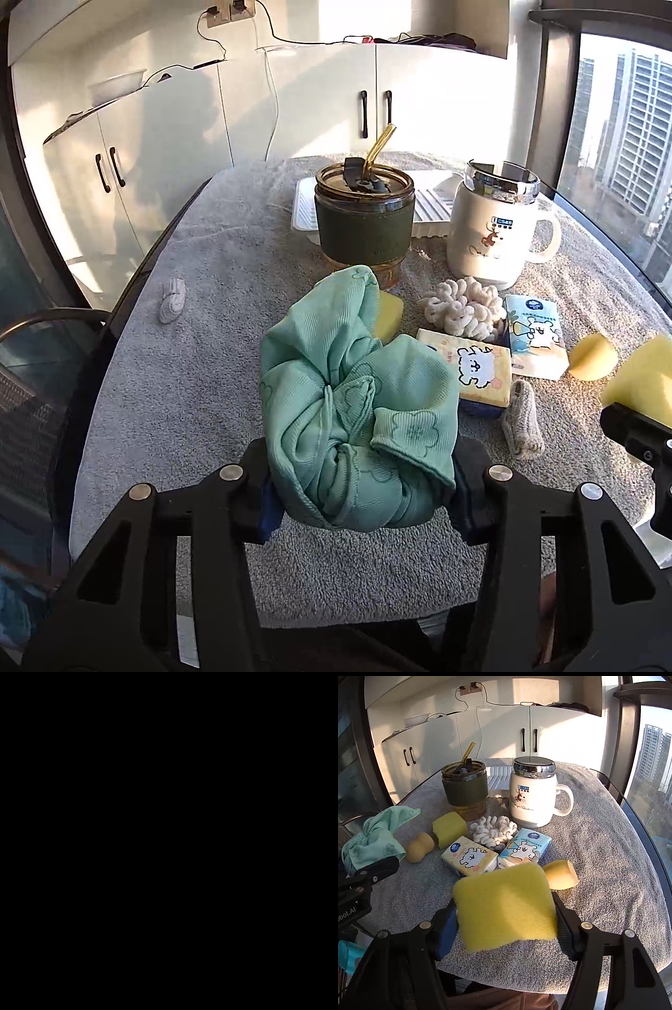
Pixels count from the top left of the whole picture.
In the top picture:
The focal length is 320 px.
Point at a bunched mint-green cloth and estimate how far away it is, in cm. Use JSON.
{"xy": [356, 408], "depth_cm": 9.1}
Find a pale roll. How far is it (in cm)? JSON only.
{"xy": [173, 300], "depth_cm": 28.4}
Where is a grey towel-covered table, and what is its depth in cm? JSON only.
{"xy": [170, 362], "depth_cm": 25.7}
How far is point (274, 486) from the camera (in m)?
0.078
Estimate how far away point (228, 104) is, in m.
0.588
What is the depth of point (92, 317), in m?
0.483
